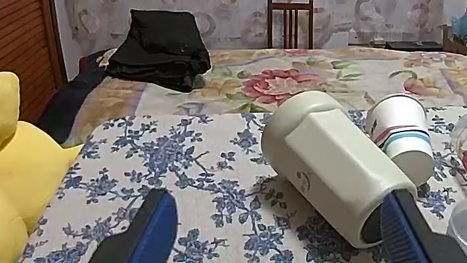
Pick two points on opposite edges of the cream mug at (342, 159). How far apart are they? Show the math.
Physical size ~ 7.4 cm
Endpoints: (305, 199), (367, 134)
Apparent size = sqrt((367 - 305)**2 + (199 - 134)**2) = 90 px
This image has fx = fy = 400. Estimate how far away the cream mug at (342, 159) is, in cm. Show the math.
Depth = focal length * physical size / apparent size = 400 * 7.4 / 90 = 32.9 cm
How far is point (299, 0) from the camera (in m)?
2.172
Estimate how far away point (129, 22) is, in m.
2.116
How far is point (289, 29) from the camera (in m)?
2.225
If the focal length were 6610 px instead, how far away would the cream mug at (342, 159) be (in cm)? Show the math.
Depth = focal length * physical size / apparent size = 6610 * 7.4 / 90 = 543.5 cm
